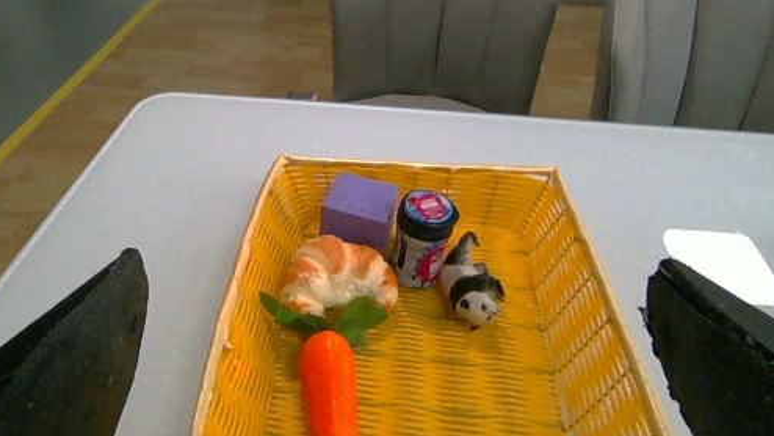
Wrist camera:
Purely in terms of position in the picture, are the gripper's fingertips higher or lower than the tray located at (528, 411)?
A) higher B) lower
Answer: A
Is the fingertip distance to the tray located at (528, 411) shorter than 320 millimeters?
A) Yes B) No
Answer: B
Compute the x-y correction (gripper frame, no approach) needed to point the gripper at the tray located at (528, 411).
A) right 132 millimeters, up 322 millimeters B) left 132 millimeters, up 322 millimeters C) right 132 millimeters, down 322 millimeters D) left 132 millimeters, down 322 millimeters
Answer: C
